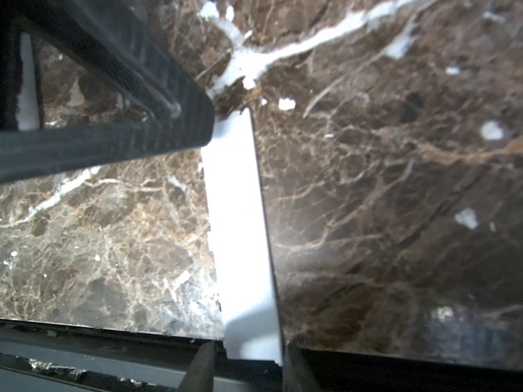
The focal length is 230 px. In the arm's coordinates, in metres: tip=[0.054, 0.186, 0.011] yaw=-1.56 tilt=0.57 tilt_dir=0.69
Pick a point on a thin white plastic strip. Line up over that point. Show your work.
Thin white plastic strip: pixel (236, 237)
Spot straight below the gripper: (254, 340)
Offset right in the image: about -0.010 m
Offset up in the image: about 0.040 m
Image right, in the arm's axes = (cos(yaw), sin(yaw)) = (cos(-1.56), sin(-1.56)) = (0.011, -1.000)
Image up, in the arm's axes = (-sin(yaw), cos(yaw)) = (1.000, 0.011)
Move = offset right * image right + offset up * image up = -0.010 * (0.011, -1.000) + 0.040 * (1.000, 0.011) = (0.040, 0.010) m
New position = tip + move = (0.054, 0.186) + (0.040, 0.010) = (0.094, 0.196) m
Length of the move = sqrt(0.040^2 + 0.010^2) = 0.041 m
Lined up before moving (within 0.02 m)? 0.041 >= 0.02, so no
